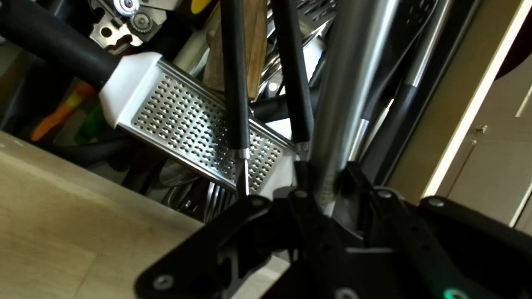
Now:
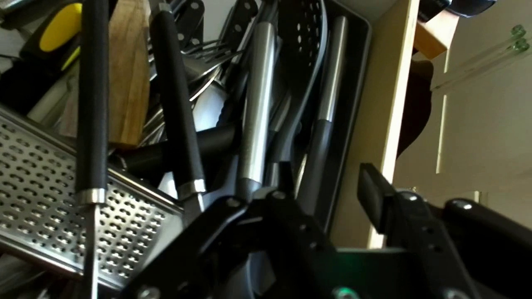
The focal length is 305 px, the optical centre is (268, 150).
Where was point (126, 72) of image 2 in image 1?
[250, 33]
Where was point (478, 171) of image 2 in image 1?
out of view
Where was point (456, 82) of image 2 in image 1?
out of view
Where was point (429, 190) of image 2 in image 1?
[501, 132]
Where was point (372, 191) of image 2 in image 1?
on the gripper
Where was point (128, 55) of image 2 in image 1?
[253, 16]
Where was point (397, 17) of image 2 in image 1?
out of view
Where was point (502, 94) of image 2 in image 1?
out of view
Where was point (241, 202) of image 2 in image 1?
on the gripper
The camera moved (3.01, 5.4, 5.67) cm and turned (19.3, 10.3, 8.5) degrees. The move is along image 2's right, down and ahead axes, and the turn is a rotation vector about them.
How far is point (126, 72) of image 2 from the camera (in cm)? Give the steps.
Match in image 1: (250, 33)
Lens distortion: small
Corrected for the turn = (250, 33) rotated by (-19.3, -10.3, -8.5) degrees = (187, 147)
Parallax in y = 147 - 72 = 75 px
Pixels from centre = 147 - 150 = -3 px
Depth = (focal length · move down - pixels from centre · move ahead) / parallax = (305 · 5.4 - (-3) · 5.67) / 75 = (1647 - (-17.01)) / 75 = 1664.01 / 75 = 22.2 cm
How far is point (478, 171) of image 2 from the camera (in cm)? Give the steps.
Match in image 1: out of view, so can't triangulate
Depth ≈ 79.8 cm
